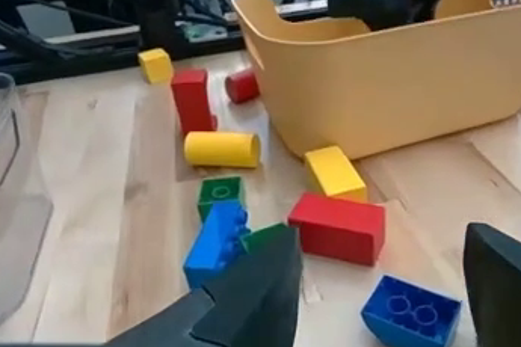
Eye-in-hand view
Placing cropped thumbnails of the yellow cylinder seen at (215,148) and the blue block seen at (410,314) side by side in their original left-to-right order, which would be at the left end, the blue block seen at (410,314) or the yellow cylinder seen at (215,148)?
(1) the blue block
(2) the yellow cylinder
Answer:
(2)
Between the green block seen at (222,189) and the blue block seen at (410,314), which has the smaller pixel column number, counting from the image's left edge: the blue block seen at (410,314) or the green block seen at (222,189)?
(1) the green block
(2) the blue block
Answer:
(1)
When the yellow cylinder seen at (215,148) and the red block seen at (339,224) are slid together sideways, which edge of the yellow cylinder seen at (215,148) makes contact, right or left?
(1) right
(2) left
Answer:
(1)
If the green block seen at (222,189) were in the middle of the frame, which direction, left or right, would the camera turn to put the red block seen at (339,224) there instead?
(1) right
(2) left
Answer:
(1)
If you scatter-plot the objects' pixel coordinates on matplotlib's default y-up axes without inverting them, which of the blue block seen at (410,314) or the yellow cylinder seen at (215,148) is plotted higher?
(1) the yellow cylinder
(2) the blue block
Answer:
(2)
